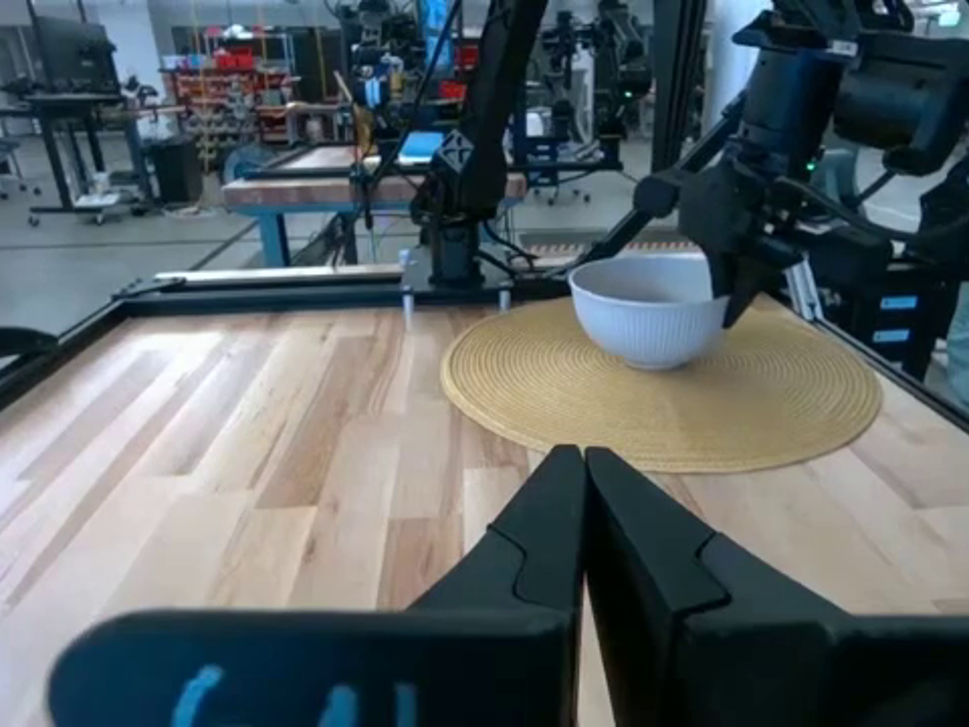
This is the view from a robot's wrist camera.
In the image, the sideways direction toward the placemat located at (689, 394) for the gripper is right.
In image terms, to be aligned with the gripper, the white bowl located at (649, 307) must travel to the left.
